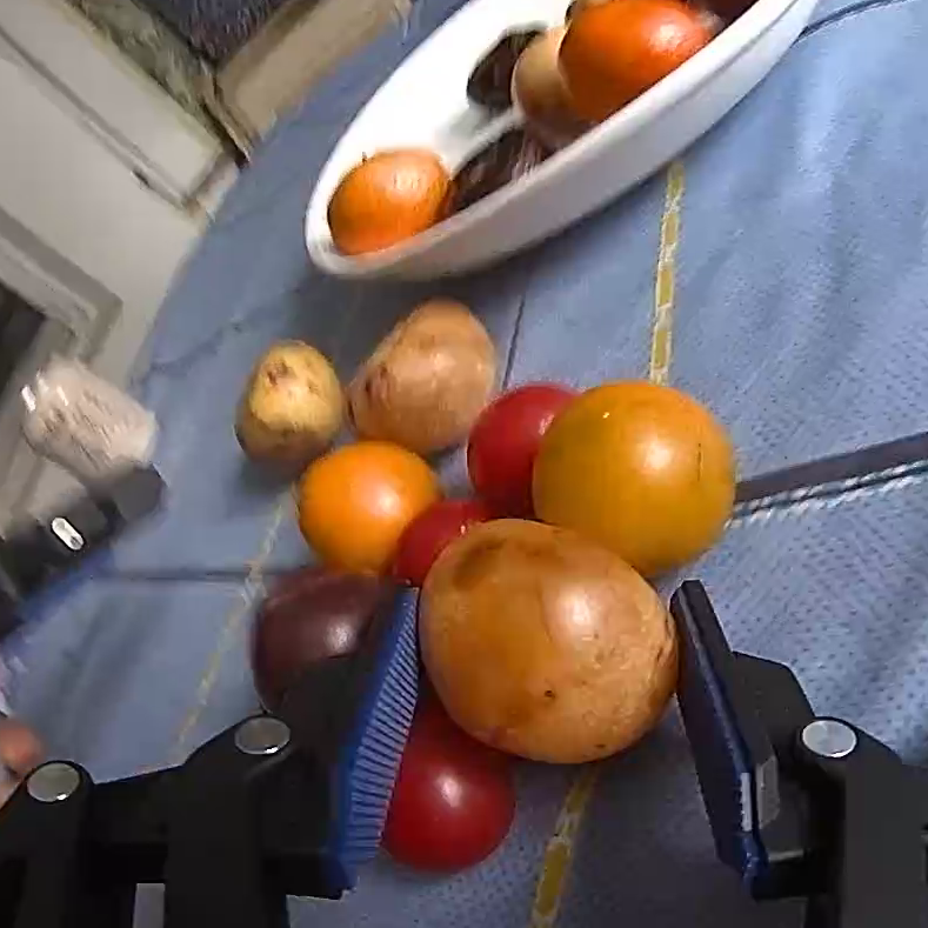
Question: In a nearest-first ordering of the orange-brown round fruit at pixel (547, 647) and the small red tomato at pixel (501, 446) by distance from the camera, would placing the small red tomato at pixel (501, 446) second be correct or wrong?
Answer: Correct.

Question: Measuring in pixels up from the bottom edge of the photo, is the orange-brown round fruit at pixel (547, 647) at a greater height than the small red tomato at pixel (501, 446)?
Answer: No.

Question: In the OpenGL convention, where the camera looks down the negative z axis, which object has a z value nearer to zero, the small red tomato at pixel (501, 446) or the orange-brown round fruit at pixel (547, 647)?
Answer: The orange-brown round fruit.

